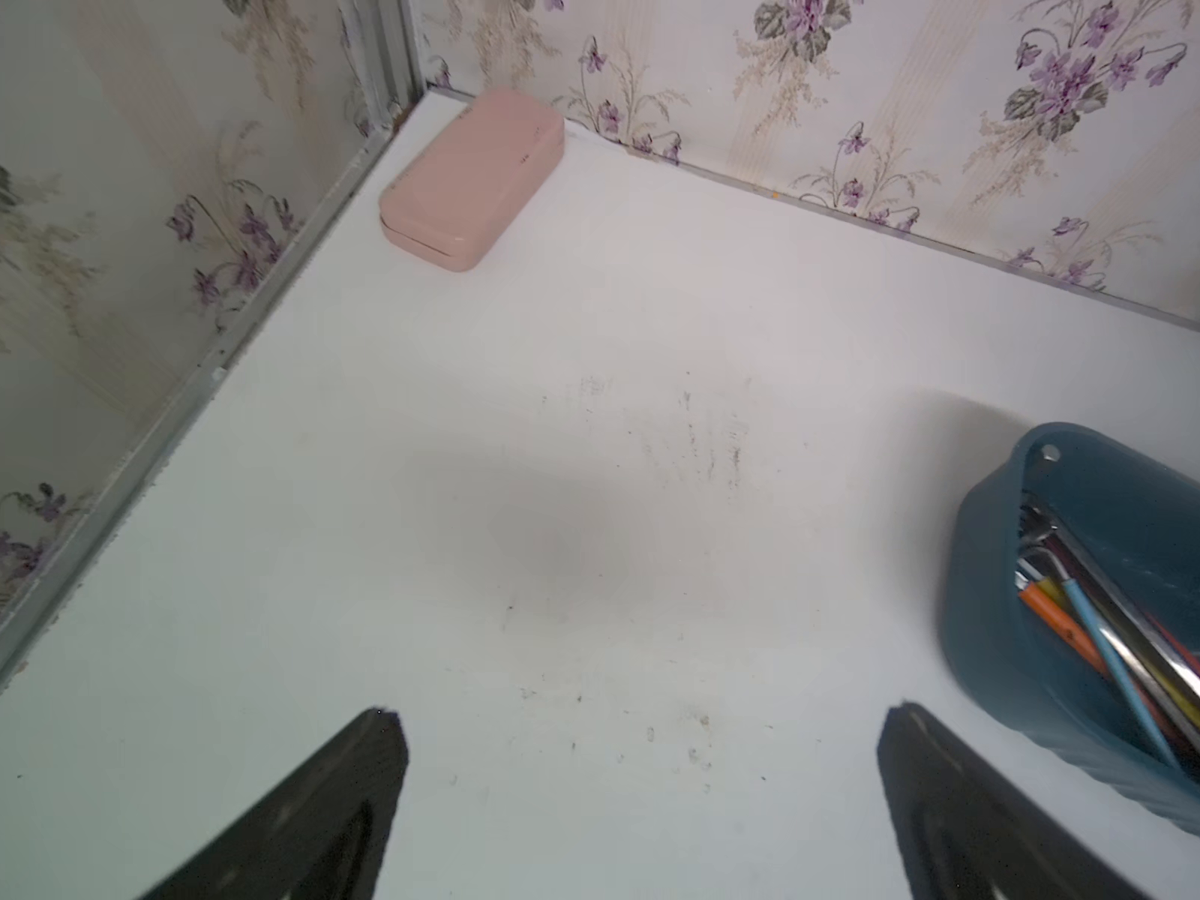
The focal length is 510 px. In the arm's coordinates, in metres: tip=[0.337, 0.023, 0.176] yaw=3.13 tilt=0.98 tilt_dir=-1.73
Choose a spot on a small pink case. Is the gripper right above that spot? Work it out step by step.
Small pink case: at (460, 192)
Where the gripper would land: (574, 734)
Gap right in the picture ≈ -0.098 m
Gap up in the picture ≈ 0.304 m
Picture right, in the arm's axes = (cos(yaw), sin(yaw)) = (cos(3.13), sin(3.13)) = (-1.000, 0.012)
Picture up, in the arm's axes = (-sin(yaw), cos(yaw)) = (-0.012, -1.000)
Move = gap right × picture right + gap up × picture up = -0.098 × (-1.000, 0.012) + 0.304 × (-0.012, -1.000) = (0.094, -0.305) m
Target = tip + move = (0.337, 0.023) + (0.094, -0.305) = (0.431, -0.282) m
Length of the move = √(0.094² + (-0.305)²) = 0.319 m
Lined up (within 0.02 m)? 0.319 ≥ 0.02, so no
